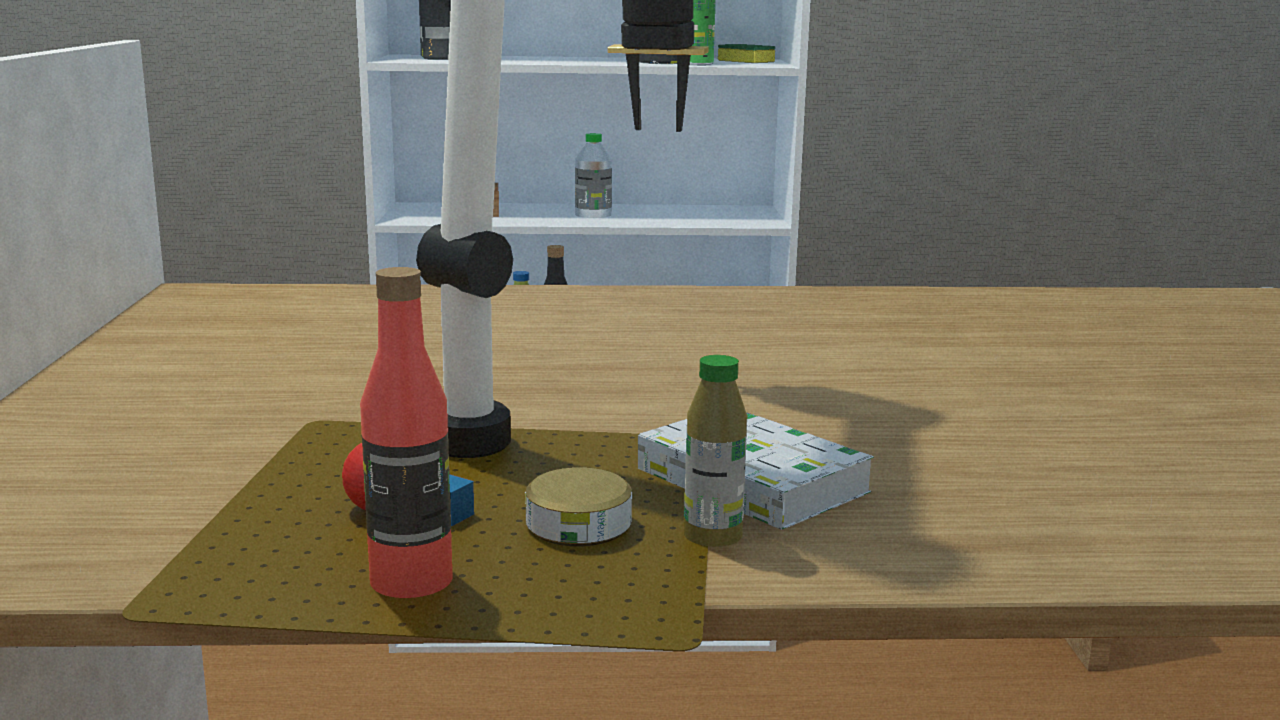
Input: In three-dimensional space, how far apart are the book near <774, 469> and the spot at pixel <932, 75>?
A) 6.873 m
B) 1.427 m
C) 15.085 m
D) 3.131 m
Output: D)
Input: In three-dimensional space, how far apart are the spot at pixel <402, 142> and the can near <578, 506>?
A) 3.161 m
B) 1.544 m
Output: B)
Input: In three-dimensional space, how far apart are the spot at pixel <22, 638> and the bottle near <715, 456>?
A) 0.510 m
B) 1.093 m
Output: A)
